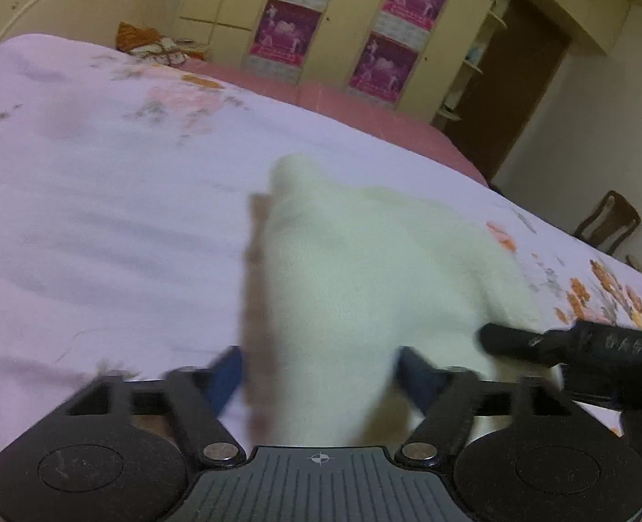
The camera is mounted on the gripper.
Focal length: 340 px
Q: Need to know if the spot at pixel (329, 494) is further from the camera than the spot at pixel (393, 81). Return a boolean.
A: False
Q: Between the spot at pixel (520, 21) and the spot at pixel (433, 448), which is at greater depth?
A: spot at pixel (520, 21)
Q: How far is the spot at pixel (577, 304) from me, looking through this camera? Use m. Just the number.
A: 0.38
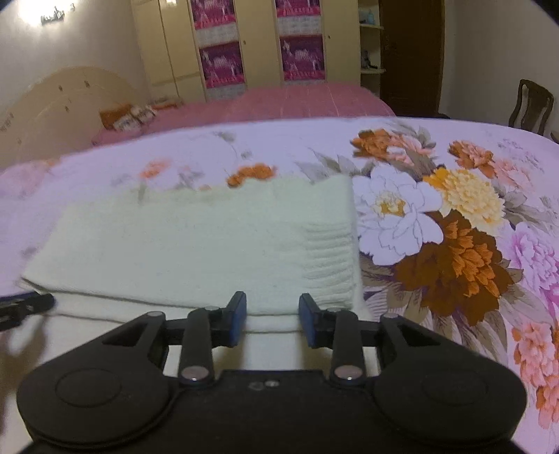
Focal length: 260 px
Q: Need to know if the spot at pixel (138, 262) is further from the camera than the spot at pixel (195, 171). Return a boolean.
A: False
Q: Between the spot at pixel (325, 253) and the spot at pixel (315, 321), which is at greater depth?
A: spot at pixel (325, 253)
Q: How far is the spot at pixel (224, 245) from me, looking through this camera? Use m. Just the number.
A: 0.22
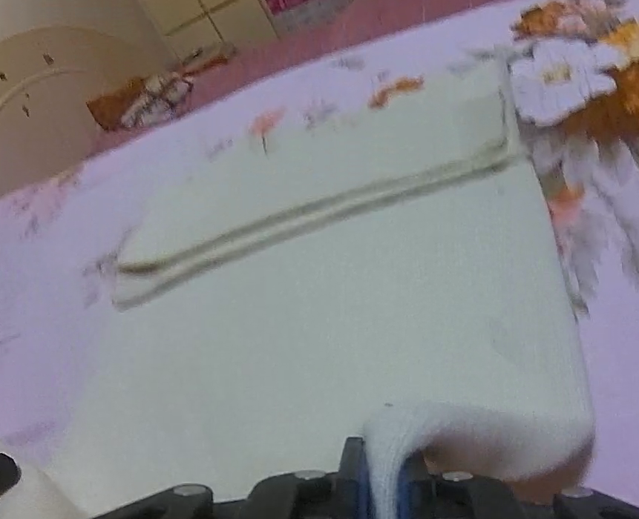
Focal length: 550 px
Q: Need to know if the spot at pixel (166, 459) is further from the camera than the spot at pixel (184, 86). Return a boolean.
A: False
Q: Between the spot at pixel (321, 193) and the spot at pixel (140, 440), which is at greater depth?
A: spot at pixel (321, 193)
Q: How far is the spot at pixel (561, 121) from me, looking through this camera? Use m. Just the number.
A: 0.39
